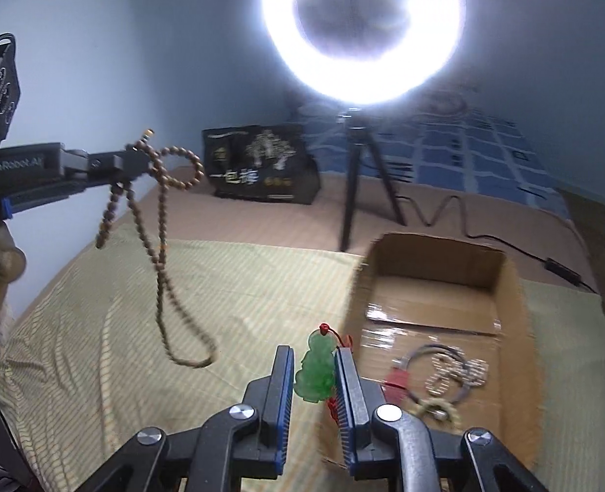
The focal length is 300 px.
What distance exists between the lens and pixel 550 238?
16.19 inches

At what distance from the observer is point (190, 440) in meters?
0.064

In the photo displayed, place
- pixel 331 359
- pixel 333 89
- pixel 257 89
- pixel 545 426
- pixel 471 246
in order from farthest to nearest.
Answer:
pixel 257 89 > pixel 333 89 > pixel 471 246 > pixel 545 426 > pixel 331 359

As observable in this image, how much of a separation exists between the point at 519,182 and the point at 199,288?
762 millimetres

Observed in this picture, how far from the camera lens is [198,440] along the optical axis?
60 mm

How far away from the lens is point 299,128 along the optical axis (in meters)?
0.490

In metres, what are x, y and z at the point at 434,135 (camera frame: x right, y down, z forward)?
(0.441, -0.382, 0.903)

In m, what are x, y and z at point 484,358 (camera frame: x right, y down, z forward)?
(0.194, 0.114, 0.260)

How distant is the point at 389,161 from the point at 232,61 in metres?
0.638

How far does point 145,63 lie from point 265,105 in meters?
0.581

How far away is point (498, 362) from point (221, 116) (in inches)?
38.76

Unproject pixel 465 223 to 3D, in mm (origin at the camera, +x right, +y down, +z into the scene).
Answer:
(280, -44, 465)

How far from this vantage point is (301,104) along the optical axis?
3.887ft

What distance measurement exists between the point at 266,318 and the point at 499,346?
274mm

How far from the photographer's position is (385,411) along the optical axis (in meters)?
0.073

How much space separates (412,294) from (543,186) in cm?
61.0

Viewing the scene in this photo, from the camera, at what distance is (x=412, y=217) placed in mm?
495

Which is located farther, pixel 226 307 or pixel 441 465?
pixel 226 307

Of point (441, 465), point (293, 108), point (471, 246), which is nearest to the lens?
point (441, 465)

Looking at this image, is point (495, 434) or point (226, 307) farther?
point (226, 307)

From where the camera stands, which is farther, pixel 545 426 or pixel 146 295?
pixel 146 295

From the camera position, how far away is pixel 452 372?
0.253m

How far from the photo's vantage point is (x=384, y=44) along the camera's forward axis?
0.284 meters
